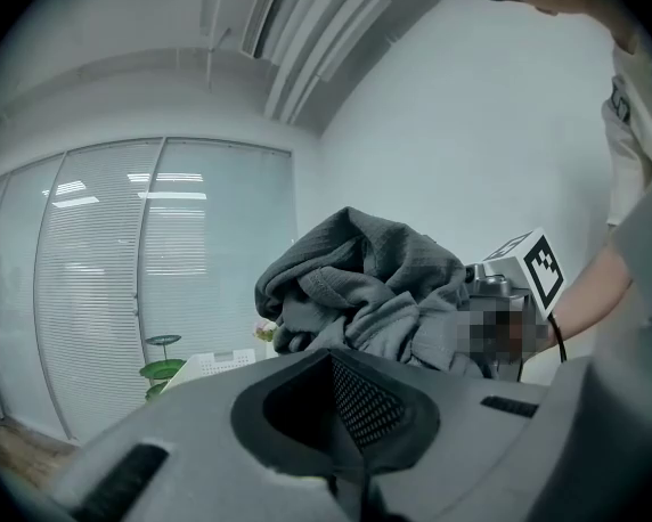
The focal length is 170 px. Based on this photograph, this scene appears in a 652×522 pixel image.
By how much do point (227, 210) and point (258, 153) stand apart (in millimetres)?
610

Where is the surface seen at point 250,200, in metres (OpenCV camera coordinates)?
(-0.579, -0.469, 1.219)

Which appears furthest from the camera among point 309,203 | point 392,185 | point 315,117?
point 315,117

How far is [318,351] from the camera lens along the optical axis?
3.88 inches

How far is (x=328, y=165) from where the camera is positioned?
1.461 meters

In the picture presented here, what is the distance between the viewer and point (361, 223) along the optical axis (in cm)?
13.1

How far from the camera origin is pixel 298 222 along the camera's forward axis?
4.478ft

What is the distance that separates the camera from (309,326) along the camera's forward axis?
14.0 cm

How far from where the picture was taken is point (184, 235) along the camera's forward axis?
3.145 ft

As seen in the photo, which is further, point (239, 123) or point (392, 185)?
point (239, 123)

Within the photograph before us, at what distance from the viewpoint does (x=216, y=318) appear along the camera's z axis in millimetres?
977

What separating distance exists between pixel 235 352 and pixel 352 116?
1.796 meters

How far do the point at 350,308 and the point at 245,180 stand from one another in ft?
4.727

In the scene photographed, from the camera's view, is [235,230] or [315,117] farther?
[315,117]

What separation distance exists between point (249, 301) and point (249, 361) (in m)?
0.536

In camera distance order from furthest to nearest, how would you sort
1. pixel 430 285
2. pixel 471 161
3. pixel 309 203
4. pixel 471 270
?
pixel 309 203 → pixel 471 161 → pixel 471 270 → pixel 430 285

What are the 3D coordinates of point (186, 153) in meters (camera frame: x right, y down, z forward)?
(-1.101, -0.857, 1.012)

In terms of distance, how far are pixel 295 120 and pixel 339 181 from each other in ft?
2.970

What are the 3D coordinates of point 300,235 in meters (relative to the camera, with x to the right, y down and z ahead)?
(-0.205, -0.206, 1.357)

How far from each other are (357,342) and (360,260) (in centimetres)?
6.4

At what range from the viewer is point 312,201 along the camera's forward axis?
4.811 feet

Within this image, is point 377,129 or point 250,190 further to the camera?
point 250,190

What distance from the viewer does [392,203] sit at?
3.002 feet
